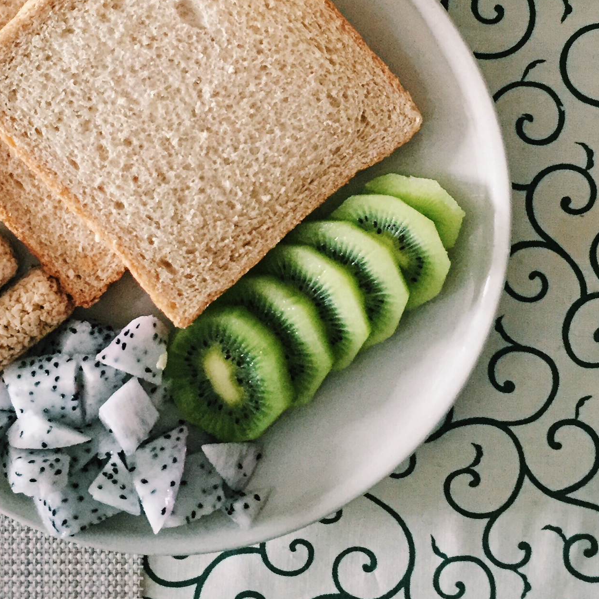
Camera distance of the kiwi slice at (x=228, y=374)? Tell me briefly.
Estimated at 400mm.
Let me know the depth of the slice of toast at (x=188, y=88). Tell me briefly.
Around 393mm.
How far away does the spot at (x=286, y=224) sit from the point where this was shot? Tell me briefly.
That's 406mm.
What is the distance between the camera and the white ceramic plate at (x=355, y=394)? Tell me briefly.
It's 412mm away.
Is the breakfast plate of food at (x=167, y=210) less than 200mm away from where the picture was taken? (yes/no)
No
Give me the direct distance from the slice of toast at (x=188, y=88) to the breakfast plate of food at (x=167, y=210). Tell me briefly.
approx 42mm
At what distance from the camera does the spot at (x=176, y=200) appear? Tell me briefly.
About 396mm from the camera.
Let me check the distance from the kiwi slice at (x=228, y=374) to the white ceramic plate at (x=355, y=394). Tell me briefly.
Just about 47mm.
